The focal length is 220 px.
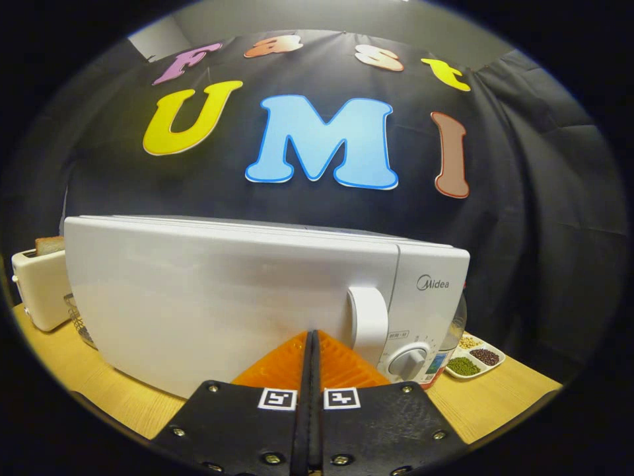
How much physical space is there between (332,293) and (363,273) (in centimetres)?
2.4

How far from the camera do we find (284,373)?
0.272 feet

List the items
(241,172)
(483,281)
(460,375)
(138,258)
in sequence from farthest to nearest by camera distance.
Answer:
(483,281), (241,172), (460,375), (138,258)

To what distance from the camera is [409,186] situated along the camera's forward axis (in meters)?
0.470

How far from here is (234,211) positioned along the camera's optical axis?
45.4 centimetres

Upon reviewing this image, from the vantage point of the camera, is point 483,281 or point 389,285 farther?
point 483,281

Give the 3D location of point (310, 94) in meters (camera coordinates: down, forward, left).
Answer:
(-0.437, 0.454, 0.015)

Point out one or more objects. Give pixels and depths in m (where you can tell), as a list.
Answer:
- white boxy microwave [256, 297]: 0.125 m
- light wooden desk [494, 397]
- control dial [409, 361]: 0.139 m
- cream toaster [39, 285]

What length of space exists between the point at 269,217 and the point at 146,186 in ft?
1.233

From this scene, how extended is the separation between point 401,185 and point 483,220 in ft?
0.974

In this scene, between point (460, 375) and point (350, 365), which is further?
point (460, 375)

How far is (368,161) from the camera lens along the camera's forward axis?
457 mm

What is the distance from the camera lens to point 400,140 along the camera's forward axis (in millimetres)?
460

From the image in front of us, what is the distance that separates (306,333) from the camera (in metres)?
0.128

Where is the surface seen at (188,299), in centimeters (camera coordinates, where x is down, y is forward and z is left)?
(4.5, 12.0, 8.5)

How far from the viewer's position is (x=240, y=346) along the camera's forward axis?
0.413 ft

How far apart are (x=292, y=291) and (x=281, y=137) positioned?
44.9 cm

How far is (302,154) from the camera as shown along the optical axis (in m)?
0.452
